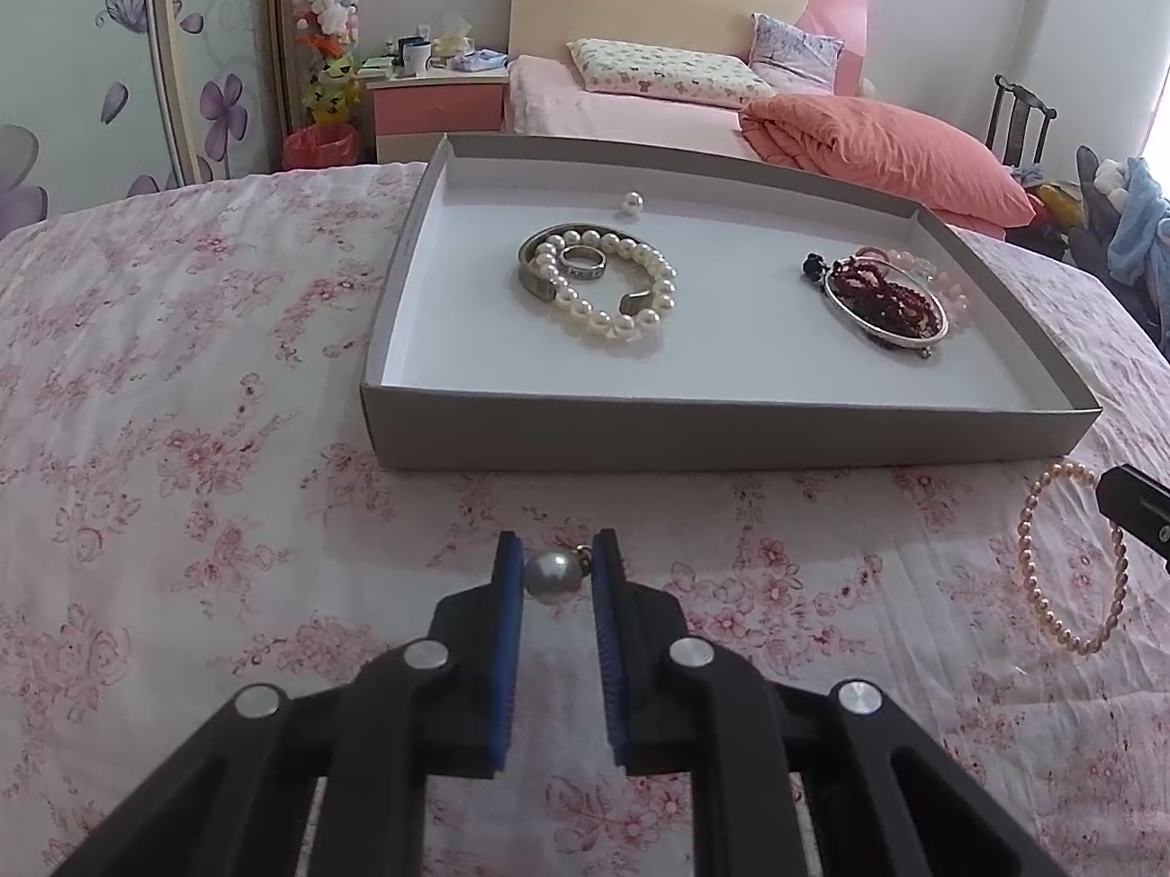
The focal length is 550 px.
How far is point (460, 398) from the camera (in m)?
0.14
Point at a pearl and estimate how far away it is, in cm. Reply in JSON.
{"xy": [552, 576], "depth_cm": 12.2}
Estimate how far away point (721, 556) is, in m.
0.16
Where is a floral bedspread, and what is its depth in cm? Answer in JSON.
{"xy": [117, 499], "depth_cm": 14.3}
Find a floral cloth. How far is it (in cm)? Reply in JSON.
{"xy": [616, 68], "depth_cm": 147.0}
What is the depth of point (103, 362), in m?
0.19
